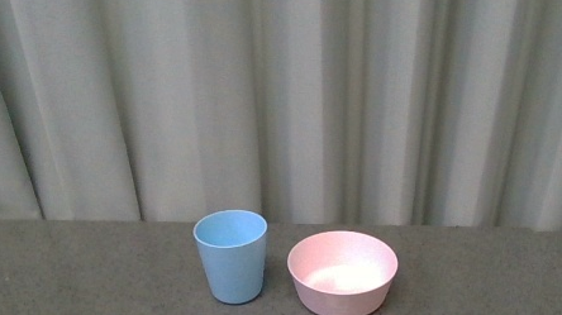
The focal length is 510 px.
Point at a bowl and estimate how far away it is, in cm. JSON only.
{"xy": [342, 270], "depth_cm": 60.3}
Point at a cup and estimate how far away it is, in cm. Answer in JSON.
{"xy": [236, 258], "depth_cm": 51.4}
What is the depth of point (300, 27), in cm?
59.1
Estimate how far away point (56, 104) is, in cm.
61.2
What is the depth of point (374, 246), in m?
0.589
